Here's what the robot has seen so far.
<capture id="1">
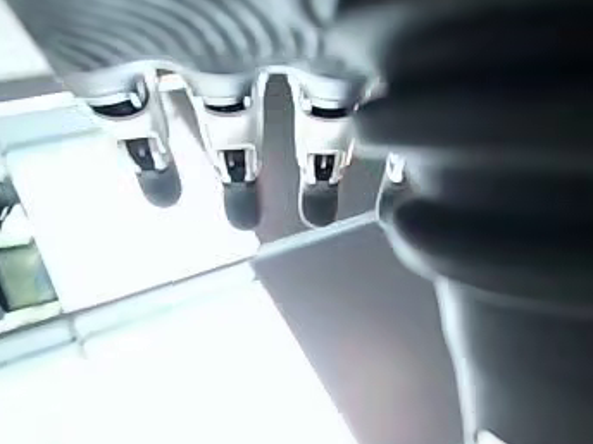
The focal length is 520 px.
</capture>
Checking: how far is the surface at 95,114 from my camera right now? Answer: Approx. 136 millimetres.
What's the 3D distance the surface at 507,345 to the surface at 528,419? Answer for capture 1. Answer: Approx. 10 millimetres.
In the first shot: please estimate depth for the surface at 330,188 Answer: Approx. 191 millimetres.
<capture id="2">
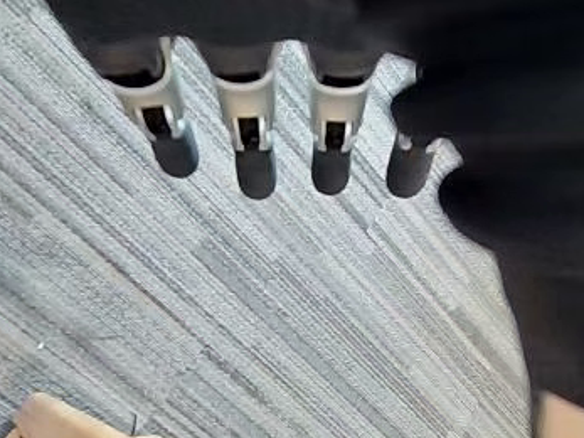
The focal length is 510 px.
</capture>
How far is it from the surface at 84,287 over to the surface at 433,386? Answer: Approx. 542 millimetres.
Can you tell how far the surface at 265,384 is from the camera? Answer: Approx. 663 millimetres.
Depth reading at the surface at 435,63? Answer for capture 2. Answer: Approx. 62 millimetres.
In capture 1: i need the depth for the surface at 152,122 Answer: Approx. 145 millimetres.
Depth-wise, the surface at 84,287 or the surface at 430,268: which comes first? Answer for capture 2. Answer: The surface at 84,287.
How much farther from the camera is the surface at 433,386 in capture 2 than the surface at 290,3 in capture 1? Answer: 723 millimetres.
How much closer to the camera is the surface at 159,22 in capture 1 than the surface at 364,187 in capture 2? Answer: 714 millimetres.
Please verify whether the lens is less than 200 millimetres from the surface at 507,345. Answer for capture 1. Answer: Yep.
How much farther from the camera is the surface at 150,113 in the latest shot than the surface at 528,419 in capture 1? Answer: 82 millimetres.
